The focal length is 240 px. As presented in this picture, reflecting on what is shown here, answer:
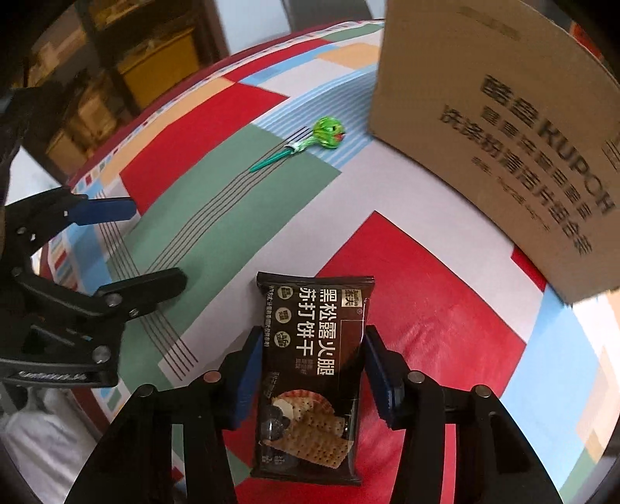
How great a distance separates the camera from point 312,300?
10.7 cm

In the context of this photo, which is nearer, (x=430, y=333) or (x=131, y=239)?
(x=430, y=333)

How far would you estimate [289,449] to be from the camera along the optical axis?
0.08m

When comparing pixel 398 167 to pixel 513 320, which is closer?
pixel 513 320

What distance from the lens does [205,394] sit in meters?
0.06

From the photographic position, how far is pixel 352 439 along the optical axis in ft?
0.28

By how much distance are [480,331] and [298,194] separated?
0.456ft

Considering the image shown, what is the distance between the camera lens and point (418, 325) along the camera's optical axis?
0.12 metres

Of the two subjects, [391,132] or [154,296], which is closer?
[154,296]

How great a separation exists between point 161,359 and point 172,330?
0.066ft

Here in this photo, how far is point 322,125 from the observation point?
0.468 ft

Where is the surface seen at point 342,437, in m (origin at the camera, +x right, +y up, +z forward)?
(0.013, -0.074, 0.084)

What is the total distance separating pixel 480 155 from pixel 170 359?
21.8cm

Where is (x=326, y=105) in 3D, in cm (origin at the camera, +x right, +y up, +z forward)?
(1.1, 14.4, 17.8)

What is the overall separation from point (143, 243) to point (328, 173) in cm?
14.1

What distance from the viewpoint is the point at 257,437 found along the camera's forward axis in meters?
0.09

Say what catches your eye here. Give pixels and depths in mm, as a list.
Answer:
- dark brown cracker packet (310, 368): 96 mm

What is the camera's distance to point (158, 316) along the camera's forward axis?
12.3cm
